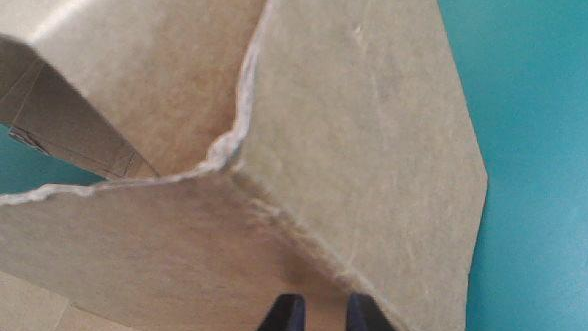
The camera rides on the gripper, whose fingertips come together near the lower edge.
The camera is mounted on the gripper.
### Q: lateral offset of the board @ (x=371, y=163) from the end effector's fingertips. [mm] Return JSON. Positive means right.
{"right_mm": 13}

### How far does the hand need to go straight ahead to be even with the board @ (x=371, y=163), in mm? Return JSON.
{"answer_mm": 23}

### Homework: in the wrist camera image, how far above or below the gripper axis is the board @ (x=371, y=163), in mm? Return JSON. Count up as positive.
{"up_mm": 36}

